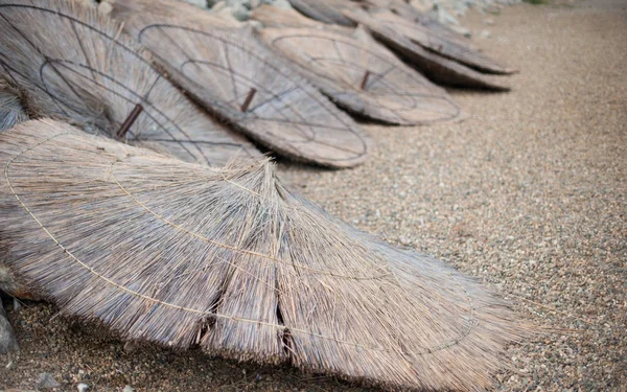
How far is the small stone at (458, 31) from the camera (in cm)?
864.1
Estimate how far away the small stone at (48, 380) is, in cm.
195.5
